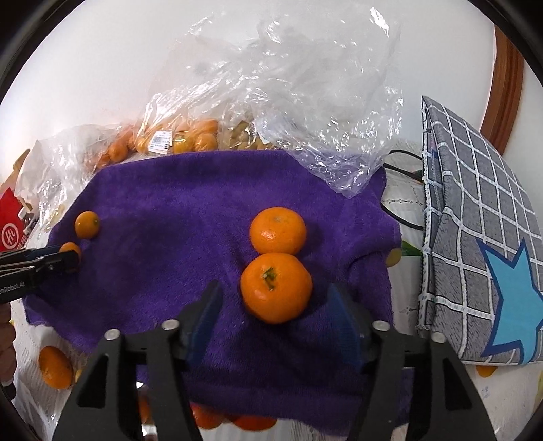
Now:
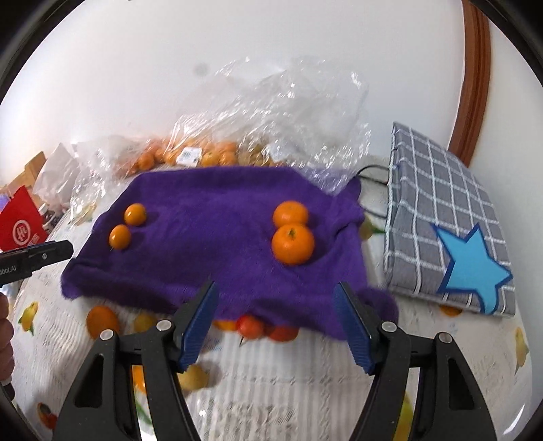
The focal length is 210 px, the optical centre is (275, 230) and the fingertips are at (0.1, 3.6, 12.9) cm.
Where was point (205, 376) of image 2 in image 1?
out of view
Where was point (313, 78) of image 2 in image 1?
[314, 26]
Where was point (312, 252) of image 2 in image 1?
[308, 302]
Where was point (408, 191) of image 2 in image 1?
[453, 192]
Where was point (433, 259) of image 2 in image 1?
[482, 301]
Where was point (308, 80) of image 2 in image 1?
[307, 29]
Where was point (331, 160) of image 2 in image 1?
[344, 140]
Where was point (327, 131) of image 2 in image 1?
[337, 98]
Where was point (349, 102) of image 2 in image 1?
[371, 53]
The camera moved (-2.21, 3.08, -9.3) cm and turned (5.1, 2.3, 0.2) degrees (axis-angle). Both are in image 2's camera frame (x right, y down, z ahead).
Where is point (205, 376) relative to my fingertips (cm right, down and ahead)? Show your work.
Match in image 1: out of view, so can't triangulate
Depth by eye ~ 13.0 cm
Right of the camera ~ -5.5 cm
Down from the camera ~ 11.5 cm
From the fingertips = (right, down, depth) - fingertips = (-5.5, 11.5, 13.0) - (0.1, 3.6, 12.9) = (-5.6, 7.9, 0.1) cm
Between the fingers? no
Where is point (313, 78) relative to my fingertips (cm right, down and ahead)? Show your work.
Match in image 1: (314, 26)
Lens distortion: too large to triangulate
Depth by eye ~ 19.7 cm
Right of the camera ~ 4.4 cm
Down from the camera ~ -18.0 cm
From the fingertips = (right, down, depth) - fingertips = (4.4, -18.0, 19.7) - (0.1, 3.6, 12.9) = (4.3, -21.6, 6.8) cm
Between the fingers? no
